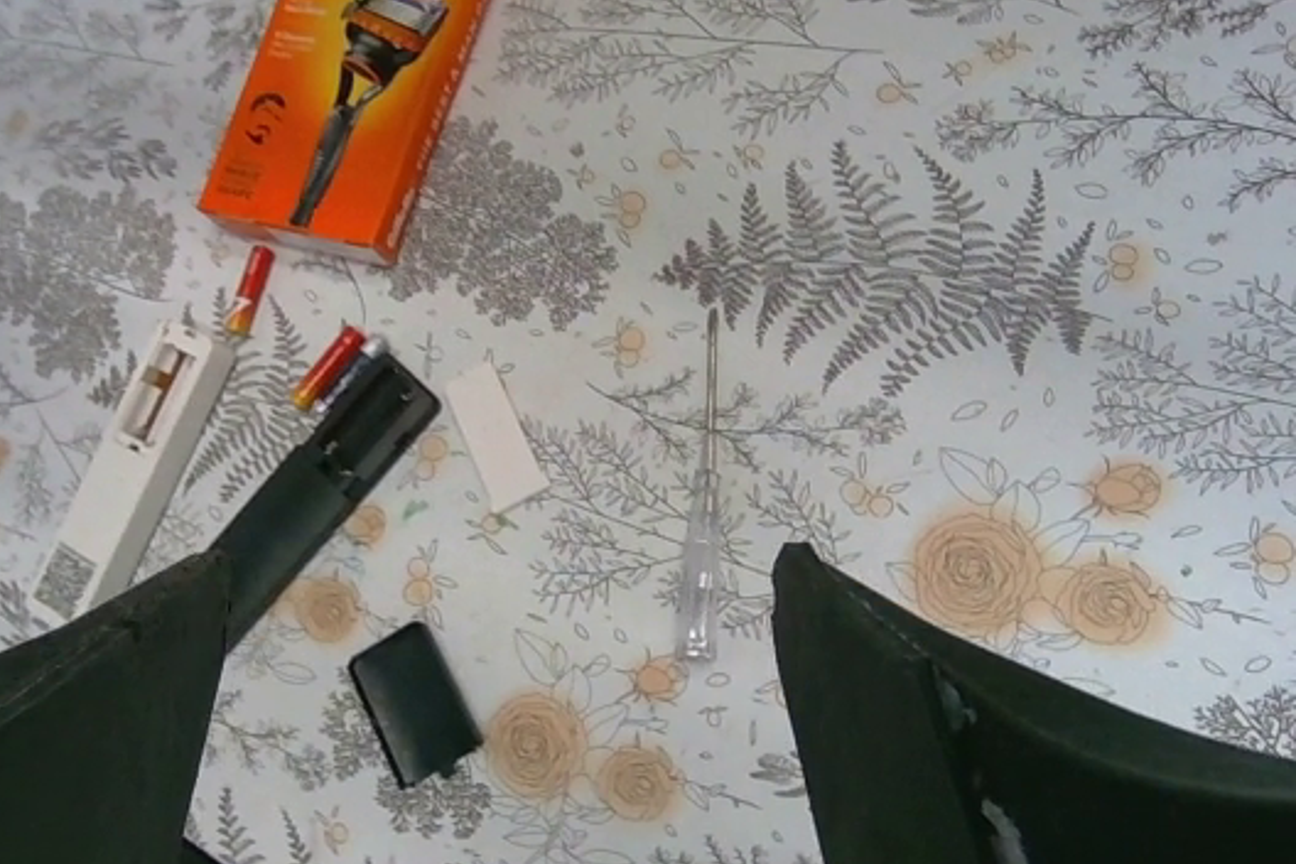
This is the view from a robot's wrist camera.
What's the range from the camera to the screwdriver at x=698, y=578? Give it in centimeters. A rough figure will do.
36 cm

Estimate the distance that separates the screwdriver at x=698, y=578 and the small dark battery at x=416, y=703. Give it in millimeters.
122 mm

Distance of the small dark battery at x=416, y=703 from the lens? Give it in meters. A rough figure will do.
0.38 m

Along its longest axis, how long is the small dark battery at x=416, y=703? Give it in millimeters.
58 mm

